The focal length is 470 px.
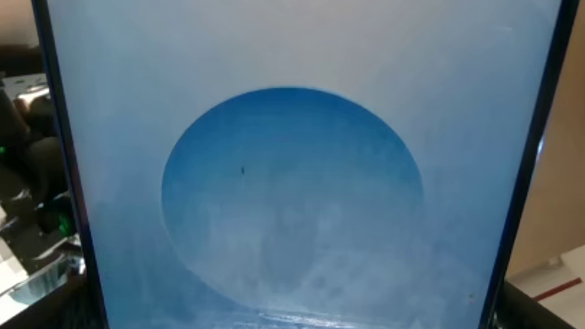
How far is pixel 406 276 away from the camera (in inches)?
3.26

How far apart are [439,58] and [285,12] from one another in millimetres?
23

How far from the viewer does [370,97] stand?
6.9 centimetres

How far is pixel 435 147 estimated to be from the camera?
0.072 meters

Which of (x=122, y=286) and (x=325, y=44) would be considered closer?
(x=325, y=44)

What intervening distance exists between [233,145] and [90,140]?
0.075 ft

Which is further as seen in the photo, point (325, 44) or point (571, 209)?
point (571, 209)

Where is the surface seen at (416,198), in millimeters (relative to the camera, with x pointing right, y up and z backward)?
(20, -5, -76)

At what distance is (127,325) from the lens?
9.1cm

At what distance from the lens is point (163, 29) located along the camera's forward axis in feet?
0.217

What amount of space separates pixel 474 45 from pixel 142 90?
0.049 metres

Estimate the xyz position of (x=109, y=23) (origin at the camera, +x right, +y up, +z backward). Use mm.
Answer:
(-26, 20, -66)

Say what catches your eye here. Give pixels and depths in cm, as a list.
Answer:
- phone (299, 152): 7.3 cm

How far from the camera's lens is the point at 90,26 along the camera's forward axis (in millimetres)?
66

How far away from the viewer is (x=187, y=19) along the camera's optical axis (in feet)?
0.214

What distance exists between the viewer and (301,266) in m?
0.083

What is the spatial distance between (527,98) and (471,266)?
0.101ft

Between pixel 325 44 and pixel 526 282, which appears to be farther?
pixel 526 282
